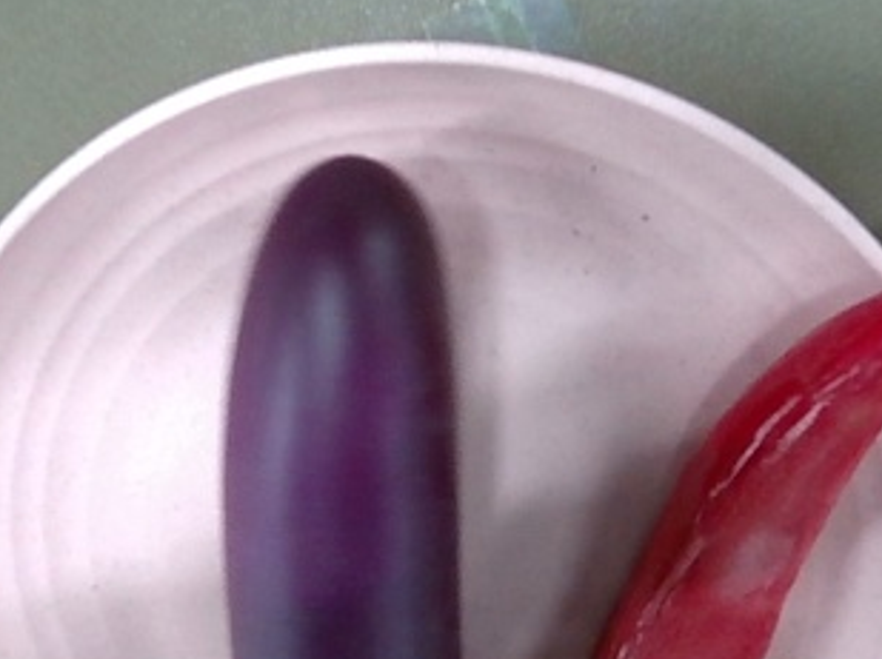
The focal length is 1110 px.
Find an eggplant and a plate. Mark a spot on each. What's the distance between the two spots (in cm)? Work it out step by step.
Eggplant: pixel (341, 446), depth ≈ 16.8 cm
Plate: pixel (637, 252), depth ≈ 19.1 cm
Gap in the image plane ≈ 5.9 cm
Depth gap = 19.1 − 16.8 = 2.3 cm
Total distance = √(gap in the image plane² + depth gap²) = √(5.9² + 2.3²) = 6.3 cm
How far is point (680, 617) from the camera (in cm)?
19.2
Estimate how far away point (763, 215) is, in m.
0.175
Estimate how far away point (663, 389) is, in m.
0.199
